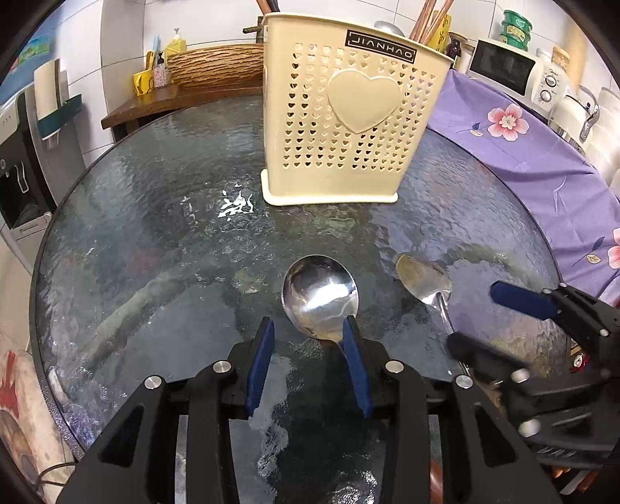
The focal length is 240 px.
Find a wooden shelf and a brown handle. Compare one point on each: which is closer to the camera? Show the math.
Wooden shelf: pixel (174, 101), depth: about 49.1 cm
Brown handle: pixel (320, 295), depth: about 13.4 cm
Depths: 13.4 < 49.1
Closer to the camera: brown handle
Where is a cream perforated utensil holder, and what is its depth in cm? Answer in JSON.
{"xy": [341, 116], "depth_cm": 14.5}
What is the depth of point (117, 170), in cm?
22.8
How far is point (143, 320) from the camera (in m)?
0.12
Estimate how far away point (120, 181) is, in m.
0.21
